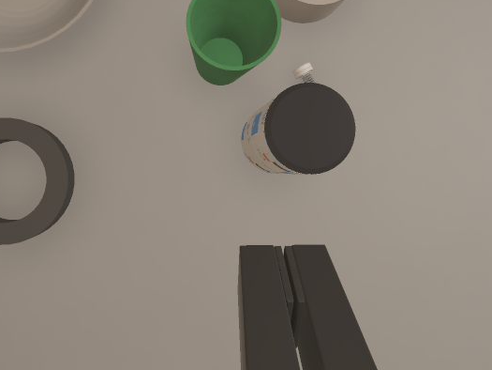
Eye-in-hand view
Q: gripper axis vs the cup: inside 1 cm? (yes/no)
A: No.
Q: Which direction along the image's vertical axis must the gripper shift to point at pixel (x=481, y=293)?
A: down
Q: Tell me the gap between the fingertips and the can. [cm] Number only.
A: 19.5
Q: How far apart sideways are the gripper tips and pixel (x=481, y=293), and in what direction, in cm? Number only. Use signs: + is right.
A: 25.9
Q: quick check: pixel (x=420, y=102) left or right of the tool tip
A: right
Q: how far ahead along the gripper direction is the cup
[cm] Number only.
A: 31.5
